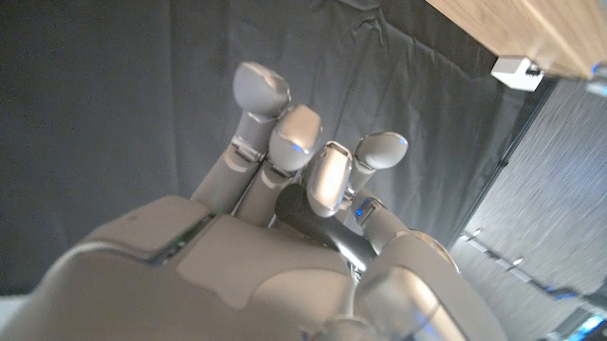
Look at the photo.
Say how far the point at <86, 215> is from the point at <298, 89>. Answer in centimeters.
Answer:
Roughly 55.1 cm in a straight line.
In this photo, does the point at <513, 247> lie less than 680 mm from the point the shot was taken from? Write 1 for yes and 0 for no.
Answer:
0
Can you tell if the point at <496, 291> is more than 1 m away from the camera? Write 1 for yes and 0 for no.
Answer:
1
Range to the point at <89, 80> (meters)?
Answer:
Somewhere near 0.377 m.
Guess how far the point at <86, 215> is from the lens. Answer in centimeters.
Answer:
47.8 cm, roughly.
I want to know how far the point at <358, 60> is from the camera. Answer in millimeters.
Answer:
I'd estimate 505 mm.
